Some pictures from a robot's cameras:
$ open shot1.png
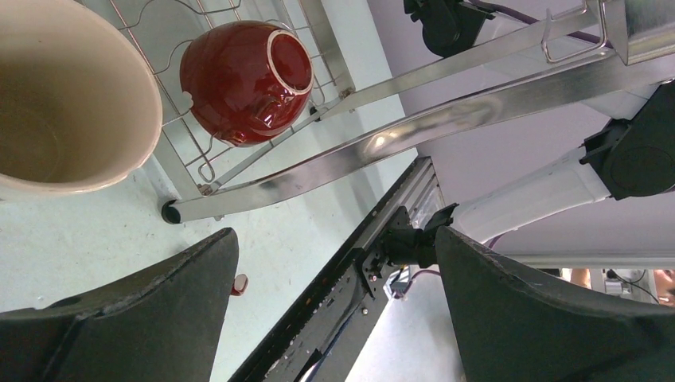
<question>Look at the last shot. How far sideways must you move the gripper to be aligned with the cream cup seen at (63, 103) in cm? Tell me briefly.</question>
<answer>About 18.1 centimeters to the left, I think.</answer>
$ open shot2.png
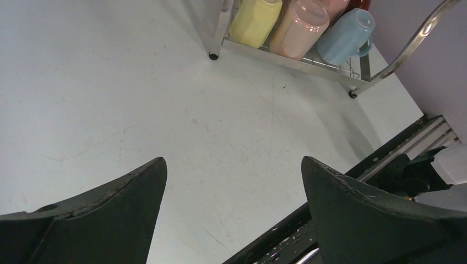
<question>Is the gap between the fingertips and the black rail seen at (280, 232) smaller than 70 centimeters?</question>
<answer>Yes</answer>
